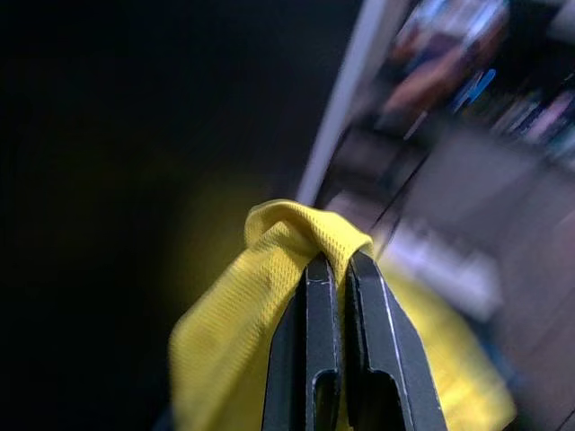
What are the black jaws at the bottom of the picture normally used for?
Gripping and picking up objects
Checking: how far is pixel [372, 374] from my camera right now? In m, please. Format: JSON
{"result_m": 0.067}
please estimate depth for the yellow garment at [269, 269]
In m, please. Format: JSON
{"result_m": 0.111}
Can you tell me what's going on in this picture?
A black two-fingered gripper is holding a piece of yellow fabric, with a dark area on the left and a blurry, cluttered room on the right.
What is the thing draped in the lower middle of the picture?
A yellow cloth
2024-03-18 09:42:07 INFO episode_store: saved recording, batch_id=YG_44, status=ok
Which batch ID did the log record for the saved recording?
The log recorded the batch ID YG_44.
